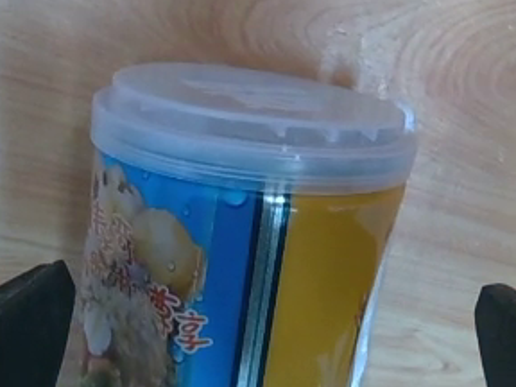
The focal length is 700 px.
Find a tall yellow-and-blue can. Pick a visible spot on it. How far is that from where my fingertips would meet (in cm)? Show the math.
Where the fingertips would meet: pixel (270, 294), depth ≈ 14.9 cm
Tall yellow-and-blue can: pixel (230, 364), depth ≈ 12.7 cm
Ahead = object depth - fingertip depth = 12.7 - 14.9 = -2.2 cm
Right of the fingertips ≈ -0.7 cm
Down from the fingertips ≈ 1.0 cm
Total distance = sqrt(ahead^2 + right^2 + down^2) = sqrt((-2.2)^2 + (-0.7)^2 + 1.0^2) = 2.5 cm
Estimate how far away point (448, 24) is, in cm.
18.2
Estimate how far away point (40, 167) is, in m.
0.17
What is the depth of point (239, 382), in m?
0.13
